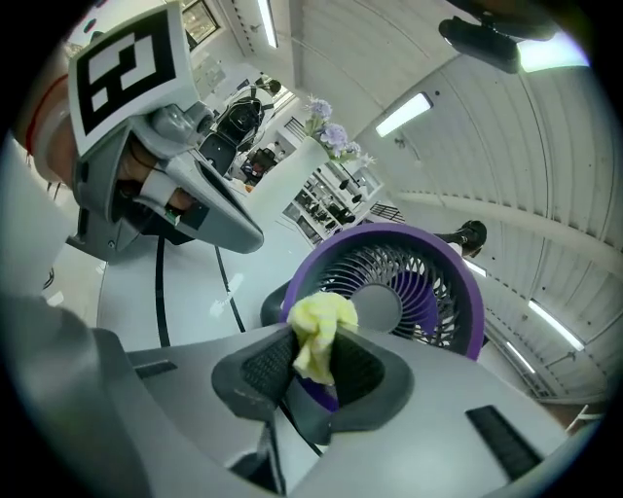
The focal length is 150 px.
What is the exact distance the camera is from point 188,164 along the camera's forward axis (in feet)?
0.227

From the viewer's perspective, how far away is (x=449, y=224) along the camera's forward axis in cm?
254.7

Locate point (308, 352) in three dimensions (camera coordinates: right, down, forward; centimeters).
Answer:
(-0.4, 6.2, 7.8)

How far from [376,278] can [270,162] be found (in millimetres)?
3712

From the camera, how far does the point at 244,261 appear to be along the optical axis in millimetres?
228

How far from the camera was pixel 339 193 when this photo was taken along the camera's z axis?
10.614ft

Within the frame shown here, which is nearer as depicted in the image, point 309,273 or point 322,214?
point 309,273

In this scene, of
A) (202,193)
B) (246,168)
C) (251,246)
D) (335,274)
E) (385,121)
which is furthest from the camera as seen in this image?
(246,168)

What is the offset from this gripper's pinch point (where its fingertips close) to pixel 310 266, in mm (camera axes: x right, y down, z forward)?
(3, -38, 30)

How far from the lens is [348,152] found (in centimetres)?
29.7

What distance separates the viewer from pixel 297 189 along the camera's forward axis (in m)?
0.325

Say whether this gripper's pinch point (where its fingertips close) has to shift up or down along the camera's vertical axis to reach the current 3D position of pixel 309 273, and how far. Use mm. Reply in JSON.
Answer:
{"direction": "up", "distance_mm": 31}

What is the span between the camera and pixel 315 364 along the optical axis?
0.078 meters

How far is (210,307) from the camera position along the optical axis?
0.127m

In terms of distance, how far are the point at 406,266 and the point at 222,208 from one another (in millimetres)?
153

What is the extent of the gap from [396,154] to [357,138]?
1154 mm

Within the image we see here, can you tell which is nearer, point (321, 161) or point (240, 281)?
point (240, 281)

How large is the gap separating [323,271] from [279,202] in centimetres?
23.0

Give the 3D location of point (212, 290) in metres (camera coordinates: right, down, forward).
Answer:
(-0.114, 0.045, 0.144)

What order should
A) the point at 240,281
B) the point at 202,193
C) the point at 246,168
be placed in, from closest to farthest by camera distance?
the point at 202,193 → the point at 240,281 → the point at 246,168

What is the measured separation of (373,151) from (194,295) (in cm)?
406.2

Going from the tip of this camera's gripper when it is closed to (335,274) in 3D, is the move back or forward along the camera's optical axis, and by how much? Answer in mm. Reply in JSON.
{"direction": "forward", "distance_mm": 42}

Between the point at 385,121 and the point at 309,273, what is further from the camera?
the point at 385,121

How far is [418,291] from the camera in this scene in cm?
11.0

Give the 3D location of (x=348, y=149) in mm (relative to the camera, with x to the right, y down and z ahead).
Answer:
(79, -230, 292)

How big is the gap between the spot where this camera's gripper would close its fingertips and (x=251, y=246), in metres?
0.077

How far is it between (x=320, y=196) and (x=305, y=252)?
3032 mm
